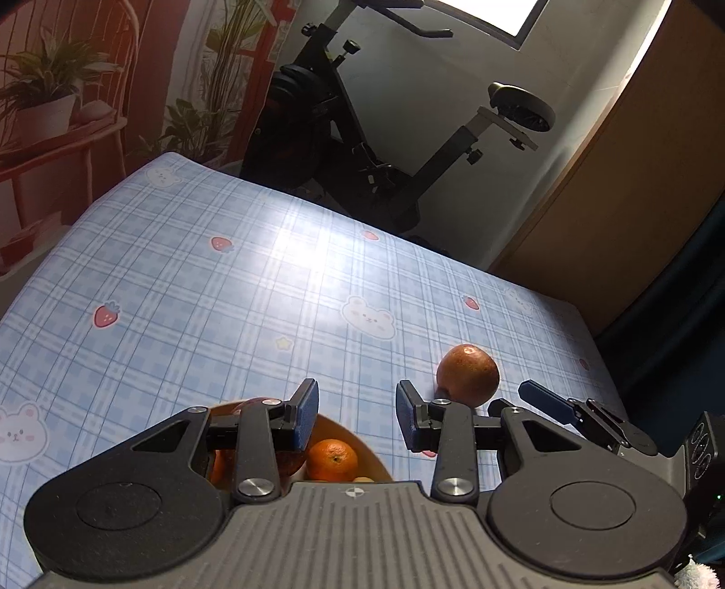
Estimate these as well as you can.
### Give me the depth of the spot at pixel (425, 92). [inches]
40.8 inches

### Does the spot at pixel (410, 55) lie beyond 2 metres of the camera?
nope

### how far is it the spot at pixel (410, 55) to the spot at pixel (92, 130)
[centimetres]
105.5 centimetres

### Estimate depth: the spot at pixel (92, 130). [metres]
0.484 metres

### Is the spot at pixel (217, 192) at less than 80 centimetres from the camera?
yep

